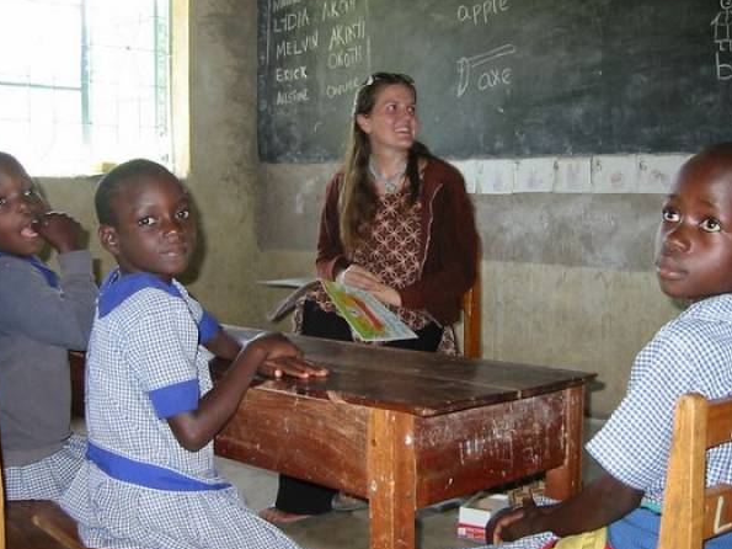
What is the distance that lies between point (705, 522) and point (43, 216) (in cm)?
165

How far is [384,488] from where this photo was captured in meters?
1.57

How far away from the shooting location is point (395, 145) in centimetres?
314

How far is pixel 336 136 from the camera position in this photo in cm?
594

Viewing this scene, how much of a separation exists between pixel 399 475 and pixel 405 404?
12 cm

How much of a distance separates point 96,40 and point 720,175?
5.17m

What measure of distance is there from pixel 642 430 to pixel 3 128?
4.98 meters

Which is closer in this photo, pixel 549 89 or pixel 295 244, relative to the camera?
pixel 549 89

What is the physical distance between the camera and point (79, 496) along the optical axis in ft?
5.80

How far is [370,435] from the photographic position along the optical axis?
1.59m

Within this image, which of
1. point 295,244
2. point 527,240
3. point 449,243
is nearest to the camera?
point 449,243

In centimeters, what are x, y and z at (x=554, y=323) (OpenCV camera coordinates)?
(93, 24, 482)

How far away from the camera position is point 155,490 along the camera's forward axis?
5.51ft

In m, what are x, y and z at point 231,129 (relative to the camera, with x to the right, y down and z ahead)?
(-0.88, -0.95, 6.38)

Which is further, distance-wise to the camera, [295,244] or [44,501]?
[295,244]

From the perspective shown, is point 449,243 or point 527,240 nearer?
point 449,243

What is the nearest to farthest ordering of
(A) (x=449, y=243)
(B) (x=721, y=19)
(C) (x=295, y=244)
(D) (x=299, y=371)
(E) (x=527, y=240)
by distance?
1. (D) (x=299, y=371)
2. (A) (x=449, y=243)
3. (B) (x=721, y=19)
4. (E) (x=527, y=240)
5. (C) (x=295, y=244)

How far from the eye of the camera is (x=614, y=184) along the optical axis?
14.8ft

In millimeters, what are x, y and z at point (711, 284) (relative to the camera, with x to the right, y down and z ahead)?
(481, 14, 1352)

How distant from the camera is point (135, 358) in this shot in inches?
63.9

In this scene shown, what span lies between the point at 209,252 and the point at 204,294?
27cm

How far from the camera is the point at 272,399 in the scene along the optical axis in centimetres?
179

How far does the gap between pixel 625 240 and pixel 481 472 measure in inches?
120
